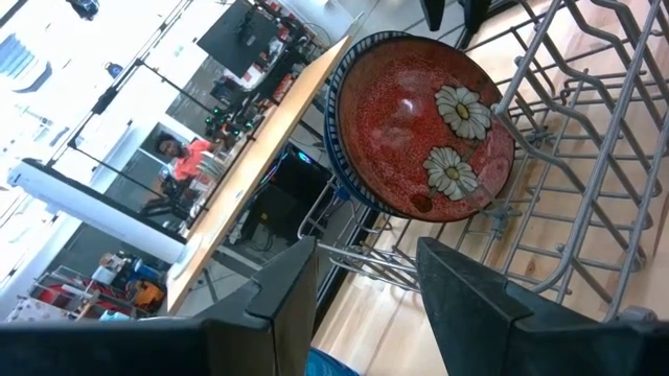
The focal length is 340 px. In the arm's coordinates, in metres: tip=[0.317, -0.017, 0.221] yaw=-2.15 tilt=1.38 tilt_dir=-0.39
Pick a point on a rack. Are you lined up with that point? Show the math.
Rack: at (585, 157)
Going straight down, the gripper lands: below the picture
Gap right in the picture ≈ 0.105 m
Gap up in the picture ≈ 0.208 m
Picture right, in the arm's axes = (cos(yaw), sin(yaw)) = (cos(-2.15), sin(-2.15)) = (-0.547, -0.837)
Picture up, in the arm's axes = (-sin(yaw), cos(yaw)) = (0.837, -0.547)
Move = gap right × picture right + gap up × picture up = 0.105 × (-0.547, -0.837) + 0.208 × (0.837, -0.547) = (0.117, -0.202) m
Goal = tip + move = (0.317, -0.017) + (0.117, -0.202) = (0.434, -0.219) m
Length of the move = √(0.117² + (-0.202)²) = 0.233 m
Lined up (within 0.02 m)? 0.233 ≥ 0.02, so no
